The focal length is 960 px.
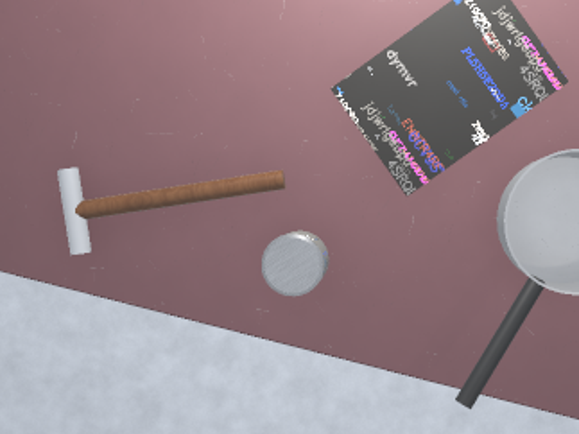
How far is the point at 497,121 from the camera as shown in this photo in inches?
46.44

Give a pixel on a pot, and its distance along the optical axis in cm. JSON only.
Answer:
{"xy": [565, 237], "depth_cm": 119.8}

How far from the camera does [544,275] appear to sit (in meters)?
1.201

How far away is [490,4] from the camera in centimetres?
117.8

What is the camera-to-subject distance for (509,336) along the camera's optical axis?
43.53 inches

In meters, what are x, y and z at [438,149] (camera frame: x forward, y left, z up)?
(1.187, -0.185, 0.083)

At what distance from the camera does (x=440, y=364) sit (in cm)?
122.0

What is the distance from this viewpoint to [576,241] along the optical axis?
1196 mm

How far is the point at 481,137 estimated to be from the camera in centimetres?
118.2

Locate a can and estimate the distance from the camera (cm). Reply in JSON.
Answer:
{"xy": [294, 262], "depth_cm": 112.6}

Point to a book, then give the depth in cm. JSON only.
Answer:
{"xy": [449, 85], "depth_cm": 118.5}

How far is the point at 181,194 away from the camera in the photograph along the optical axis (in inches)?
48.17

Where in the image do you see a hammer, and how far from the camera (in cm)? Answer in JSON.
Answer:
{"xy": [149, 199], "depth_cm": 122.8}
